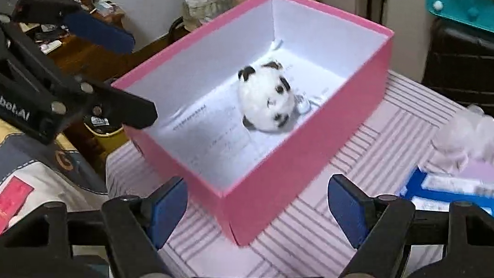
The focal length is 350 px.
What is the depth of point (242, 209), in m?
0.284
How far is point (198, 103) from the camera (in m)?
0.478
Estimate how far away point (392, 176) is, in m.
0.367
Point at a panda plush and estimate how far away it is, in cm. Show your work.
Pixel: (265, 92)
Endpoints: (261, 67), (273, 132)
Size in pixels = √((273 - 261)² + (132 - 67)²) = 66 px
True size ≈ 7.8 cm
Depth = focal length · true size / size in pixels = 350 · 7.8 / 66 = 41.4 cm
